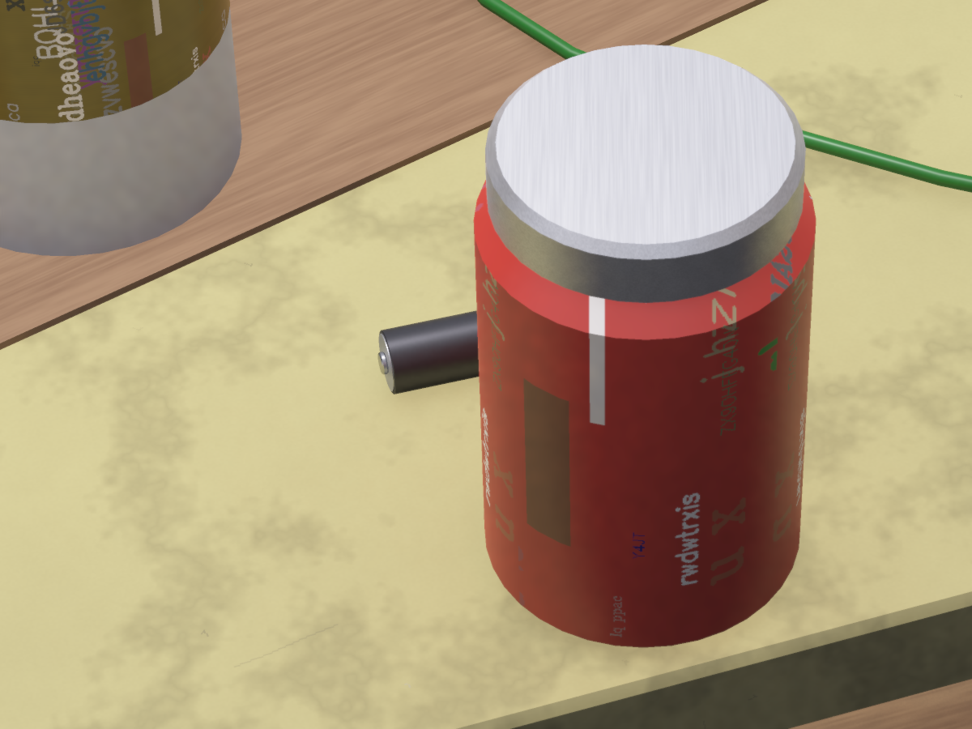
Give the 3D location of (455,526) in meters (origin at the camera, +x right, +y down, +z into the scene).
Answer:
(-0.006, 0.034, 0.801)

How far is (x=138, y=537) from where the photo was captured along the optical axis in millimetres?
801

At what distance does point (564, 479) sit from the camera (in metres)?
0.74

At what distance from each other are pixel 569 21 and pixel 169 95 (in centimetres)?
11.9

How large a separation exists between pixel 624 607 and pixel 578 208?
0.10 metres

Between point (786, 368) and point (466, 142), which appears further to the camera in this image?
point (466, 142)

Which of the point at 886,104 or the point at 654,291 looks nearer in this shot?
the point at 654,291

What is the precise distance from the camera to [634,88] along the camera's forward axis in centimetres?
72.6

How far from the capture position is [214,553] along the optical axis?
0.80 metres

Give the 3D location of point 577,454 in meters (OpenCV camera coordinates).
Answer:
(0.018, 0.017, 0.732)

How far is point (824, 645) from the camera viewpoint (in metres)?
0.78

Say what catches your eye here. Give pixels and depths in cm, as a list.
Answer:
- jar (643, 343): 70.7 cm

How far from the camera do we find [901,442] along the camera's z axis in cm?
81.5

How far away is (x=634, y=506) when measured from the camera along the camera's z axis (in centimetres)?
73.9

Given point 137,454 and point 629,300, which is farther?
point 137,454

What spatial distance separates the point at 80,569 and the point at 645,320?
15.4 cm

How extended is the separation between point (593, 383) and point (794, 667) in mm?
96

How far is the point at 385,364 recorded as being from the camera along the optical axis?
2.701 feet
